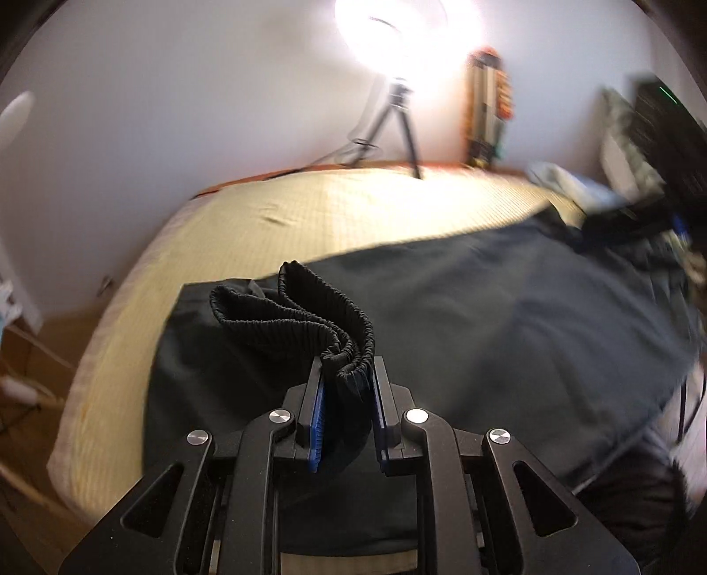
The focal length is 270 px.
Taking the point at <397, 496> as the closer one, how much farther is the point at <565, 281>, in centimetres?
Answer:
11.8 cm.
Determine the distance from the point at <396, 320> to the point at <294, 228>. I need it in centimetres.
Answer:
17.6 cm.
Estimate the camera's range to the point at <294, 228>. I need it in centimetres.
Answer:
30.8 cm.
